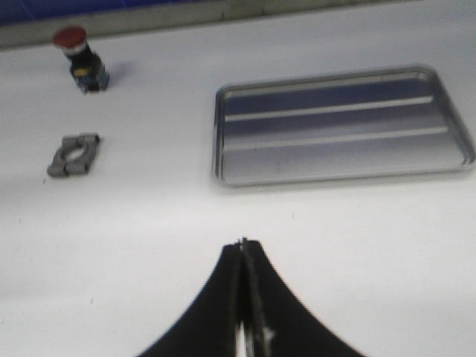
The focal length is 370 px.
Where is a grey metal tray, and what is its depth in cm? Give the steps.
Pixel: (389, 122)
Edge pixels: (215, 134), (459, 116)
Size in pixels = √((459 - 215)² + (134 - 116)²) = 245 px
Actual size ≈ 23.5 cm
Depth = focal length · actual size / size in pixels = 370 · 23.5 / 245 = 35.5 cm
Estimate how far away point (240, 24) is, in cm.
51.6
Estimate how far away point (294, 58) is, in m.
0.449
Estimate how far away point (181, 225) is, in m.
0.326
